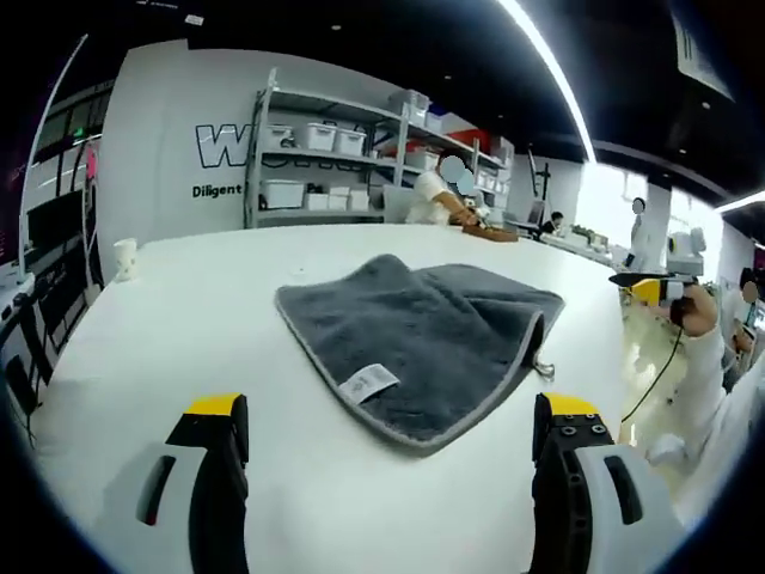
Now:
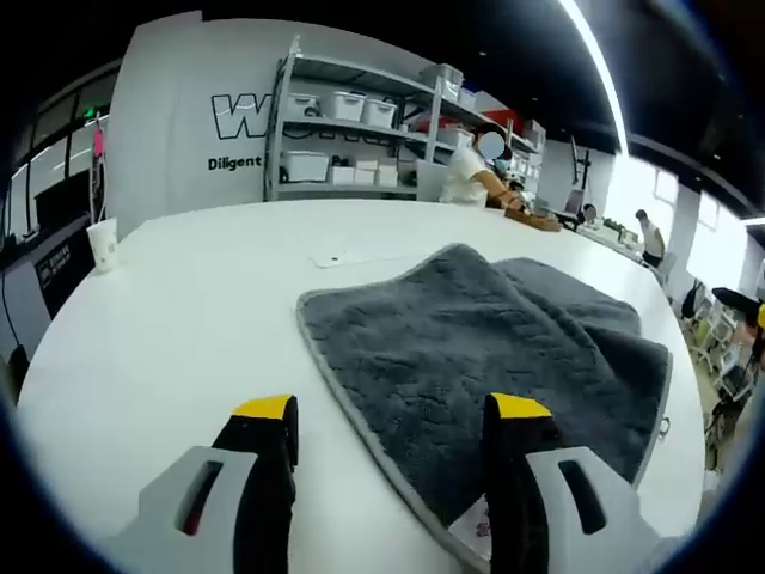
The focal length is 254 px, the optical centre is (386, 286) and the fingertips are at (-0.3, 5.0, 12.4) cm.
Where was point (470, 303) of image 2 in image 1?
[386, 290]
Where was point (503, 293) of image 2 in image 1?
[410, 283]
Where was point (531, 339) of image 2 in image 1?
[423, 307]
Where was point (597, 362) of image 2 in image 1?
[474, 321]
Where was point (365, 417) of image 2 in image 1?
[312, 348]
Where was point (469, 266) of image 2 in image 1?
[389, 267]
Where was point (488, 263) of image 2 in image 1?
[404, 265]
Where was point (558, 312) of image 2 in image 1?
[451, 293]
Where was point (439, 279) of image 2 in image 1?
[369, 277]
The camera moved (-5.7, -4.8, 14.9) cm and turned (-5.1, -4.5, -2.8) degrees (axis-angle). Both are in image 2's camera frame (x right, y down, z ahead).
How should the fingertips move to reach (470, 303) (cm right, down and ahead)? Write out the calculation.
Match in image 1: (386, 290)
Lens distortion: small
Without the rotation = (386, 290) rotated by (5.1, 4.5, 2.8) degrees = (406, 268)
Shift in x = 406 - 470 = -64 px
Pixels from centre = 406 - 386 = 20 px
Depth = (focal length × move right - pixels from centre × move ahead) / shift = (254 × (-5.7) - 20 × 14.9) / (-64) = (-1447.8 - 298) / (-64) = -1745.8 / (-64) = 27.3 cm
Right of the camera ≈ 9.3 cm
Down from the camera ≈ 1.8 cm
Offset = (right, down, depth) - fingertips = (9.3, 1.8, 27.3) - (-0.3, 5.0, 12.4) = (9.6, -3.2, 14.9) cm
Between the fingers? no
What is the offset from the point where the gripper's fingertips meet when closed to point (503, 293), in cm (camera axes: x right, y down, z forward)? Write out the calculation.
Match in image 1: (410, 283)
Lens distortion: too large to triangulate
Depth ≈ 25.9 cm
Right of the camera ≈ 12.9 cm
Down from the camera ≈ 0.8 cm
Offset = (right, down, depth) - fingertips = (12.9, 0.8, 25.9) - (-0.3, 5.0, 12.4) = (13.2, -4.2, 13.5) cm
Between the fingers? no
